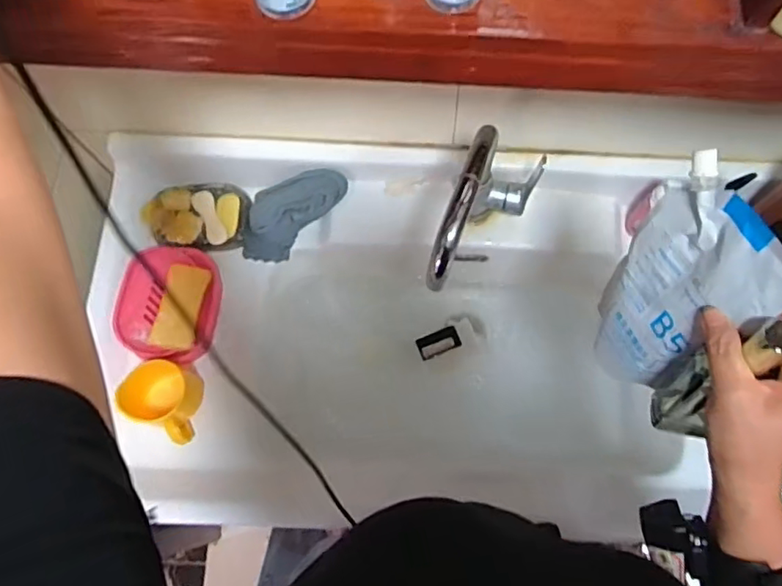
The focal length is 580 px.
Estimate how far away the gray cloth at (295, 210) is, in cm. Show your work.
Edges: (327, 168), (245, 258)
Actual size ≈ 16.7 cm
Size in the image = √((327 - 245)² + (258 - 168)²) = 122 px
Distance from the camera = focal length · actual size / size in the image = 580 · 16.7 / 122 = 79.4 cm
